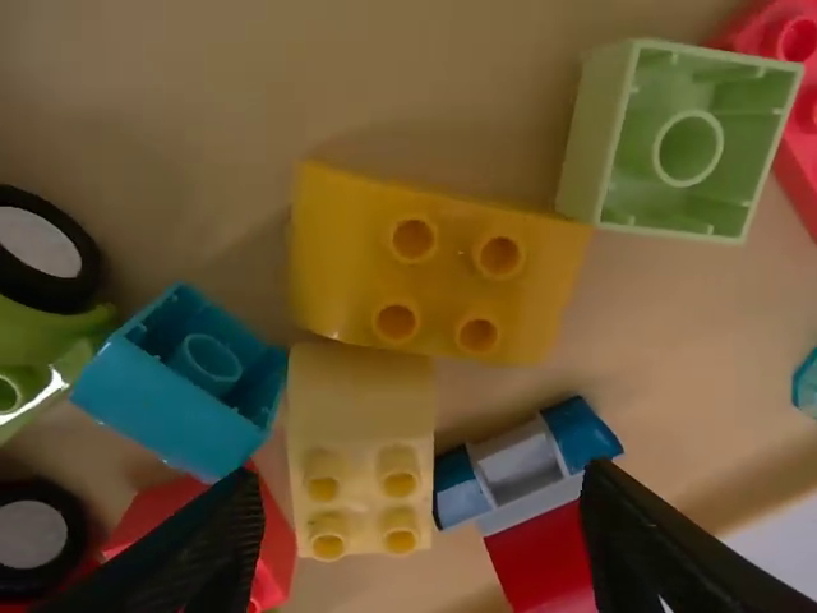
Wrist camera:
[INFO] pre-approach gripper alignment for the pale green block seen at (689,143): right 50 mm, up 60 mm
[INFO] pre-approach gripper alignment for the yellow-orange curved block seen at (434,266): right 2 mm, up 38 mm
[INFO] finger-to-pale yellow block seen at (360,447) gap: 20 mm
[INFO] gripper tip distance to the turquoise block seen at (192,377): 49 mm
